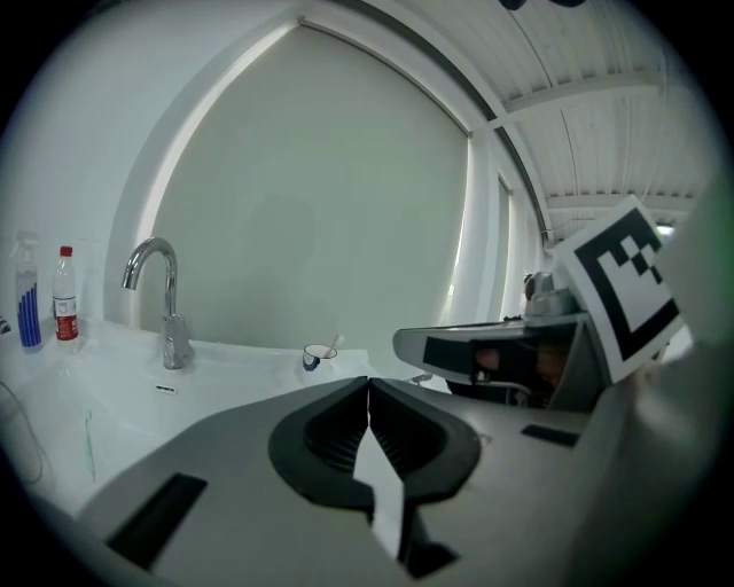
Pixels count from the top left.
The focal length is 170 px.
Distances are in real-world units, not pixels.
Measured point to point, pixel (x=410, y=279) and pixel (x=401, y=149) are 712 millimeters apart.
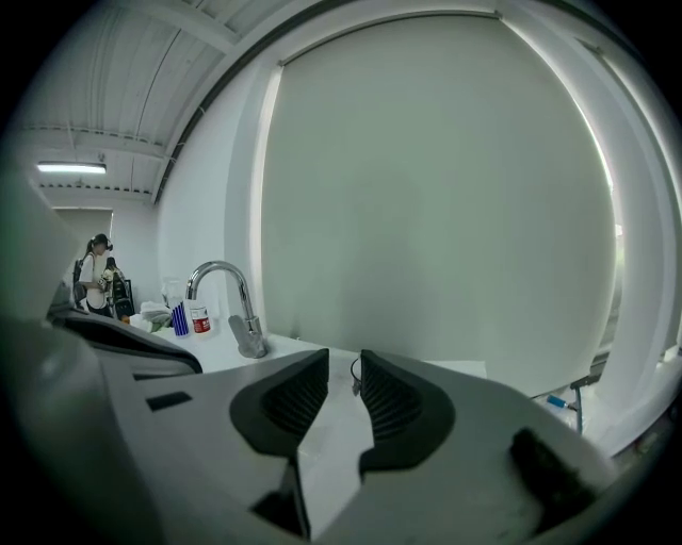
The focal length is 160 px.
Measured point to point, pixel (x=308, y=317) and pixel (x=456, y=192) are 632 millimeters apart.
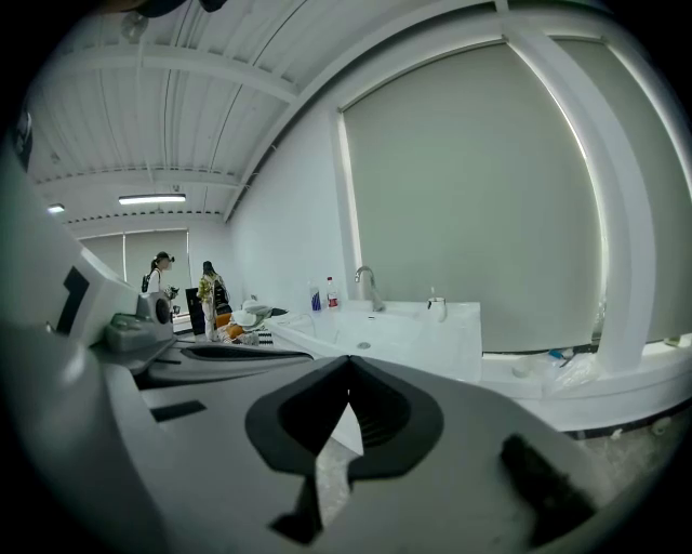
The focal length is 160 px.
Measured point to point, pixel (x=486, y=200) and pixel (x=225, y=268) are 4619 millimeters apart.
